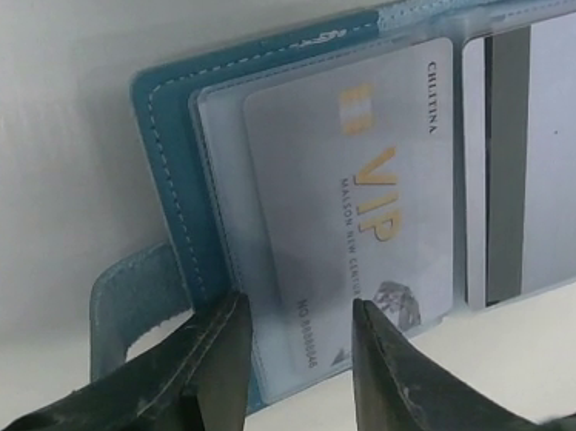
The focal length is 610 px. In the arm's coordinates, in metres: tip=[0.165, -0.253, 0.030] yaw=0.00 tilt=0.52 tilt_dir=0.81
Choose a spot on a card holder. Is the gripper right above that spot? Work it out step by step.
Card holder: at (479, 10)
Where the gripper would land: (287, 288)
Gap right in the image ~ 0.051 m
Gap up in the image ~ 0.065 m
Image right, in the arm's axes = (cos(yaw), sin(yaw)) = (cos(0.00), sin(0.00)) = (1.000, 0.000)
Image up, in the arm's axes = (-sin(yaw), cos(yaw)) = (0.000, 1.000)
Move = gap right * image right + gap up * image up = 0.051 * (1.000, 0.000) + 0.065 * (0.000, 1.000) = (0.051, 0.065) m
Target = tip + move = (0.165, -0.253) + (0.051, 0.065) = (0.216, -0.188) m
Distance to move = sqrt(0.051**2 + 0.065**2) = 0.083 m
Lined up (within 0.02 m)? 0.083 >= 0.02, so no
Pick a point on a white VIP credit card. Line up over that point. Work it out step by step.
White VIP credit card: at (351, 140)
Where the gripper would land: (287, 288)
Gap right in the image ~ 0.017 m
Gap up in the image ~ 0.038 m
Image right, in the arm's axes = (cos(yaw), sin(yaw)) = (cos(0.00), sin(0.00)) = (1.000, 0.000)
Image up, in the arm's axes = (-sin(yaw), cos(yaw)) = (0.000, 1.000)
Move = gap right * image right + gap up * image up = 0.017 * (1.000, 0.000) + 0.038 * (0.000, 1.000) = (0.017, 0.038) m
Target = tip + move = (0.165, -0.253) + (0.017, 0.038) = (0.182, -0.215) m
Distance to move = sqrt(0.017**2 + 0.038**2) = 0.042 m
Already lined up (within 0.02 m)? 0.042 >= 0.02, so no
